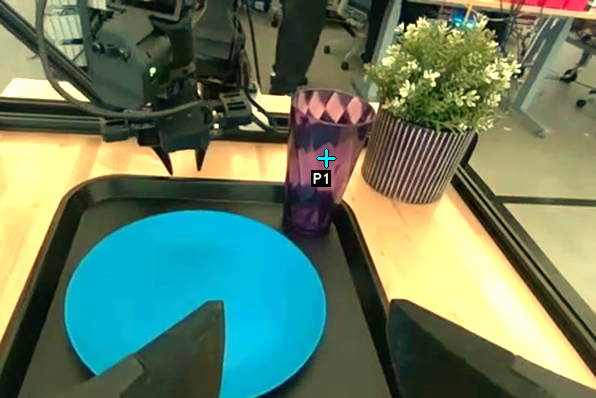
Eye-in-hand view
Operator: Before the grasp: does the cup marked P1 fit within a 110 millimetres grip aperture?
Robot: yes
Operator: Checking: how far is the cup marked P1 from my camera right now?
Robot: 438 millimetres
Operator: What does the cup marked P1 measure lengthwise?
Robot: 158 millimetres
